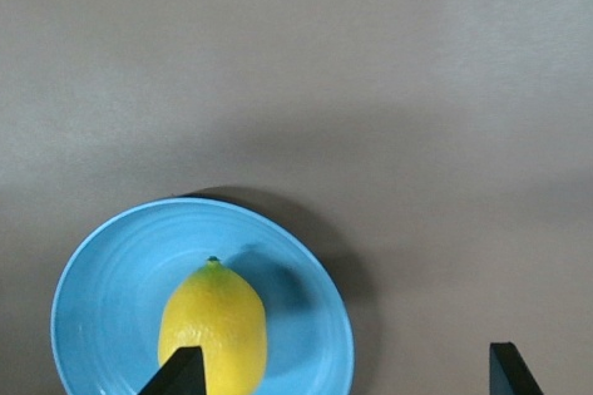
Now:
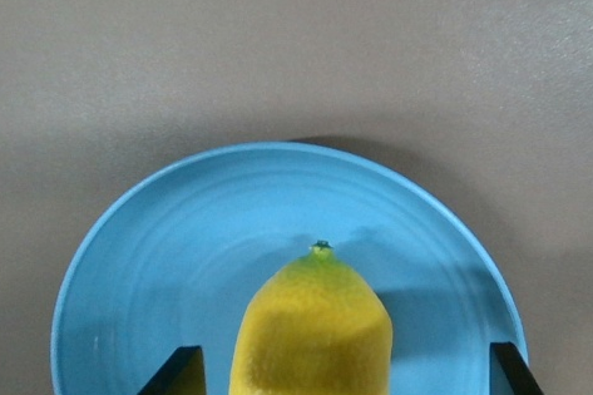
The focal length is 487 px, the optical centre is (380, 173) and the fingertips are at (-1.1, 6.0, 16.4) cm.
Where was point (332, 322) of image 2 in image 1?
[214, 307]
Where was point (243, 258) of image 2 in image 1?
[173, 270]
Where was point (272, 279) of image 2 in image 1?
[182, 282]
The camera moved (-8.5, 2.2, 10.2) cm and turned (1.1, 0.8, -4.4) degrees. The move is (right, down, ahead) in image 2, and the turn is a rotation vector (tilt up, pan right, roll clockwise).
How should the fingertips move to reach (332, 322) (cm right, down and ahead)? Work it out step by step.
In image 1: (214, 307)
Lens distortion: small
Without the rotation = (214, 307) rotated by (-1.1, -0.8, 4.4) degrees = (195, 304)
Disparity in x = 195 - 332 = -137 px
Pixels from centre = 195 - 380 = -185 px
Depth = (focal length × move right - pixels from centre × move ahead) / disparity = (487 × (-8.5) - (-185) × 10.2) / (-137) = (-4139.5 - (-1887)) / (-137) = -2252.5 / (-137) = 16.4 cm
Right of the camera = (x - centre x) × depth / focal length = (332 - 380) × 16.4 / 487 = -1.6 cm
Down from the camera = (y - centre y) × depth / focal length = (322 - 173) × 16.4 / 487 = 5.0 cm
From the fingertips = (right, down, depth) - fingertips = (-1.6, 5.0, 16.4) - (-1.1, 6.0, 16.4) = (-0.5, -1.0, 0.0) cm
Between the fingers? yes
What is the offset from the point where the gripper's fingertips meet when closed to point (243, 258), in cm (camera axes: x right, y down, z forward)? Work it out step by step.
In image 1: (173, 270)
Lens distortion: small
Without the rotation = (173, 270) rotated by (-1.1, -0.8, 4.4) degrees = (157, 264)
Disparity in x = 157 - 243 = -86 px
Pixels from centre = 157 - 380 = -223 px
Depth = (focal length × move right - pixels from centre × move ahead) / disparity = (487 × (-8.5) - (-223) × 10.2) / (-86) = (-4139.5 - (-2274.6)) / (-86) = -1864.9 / (-86) = 21.7 cm
Right of the camera = (x - centre x) × depth / focal length = (243 - 380) × 21.7 / 487 = -6.1 cm
Down from the camera = (y - centre y) × depth / focal length = (258 - 173) × 21.7 / 487 = 3.8 cm
From the fingertips = (right, down, depth) - fingertips = (-6.1, 3.8, 21.7) - (-1.1, 6.0, 16.4) = (-5.0, -2.2, 5.3) cm
Between the fingers? no
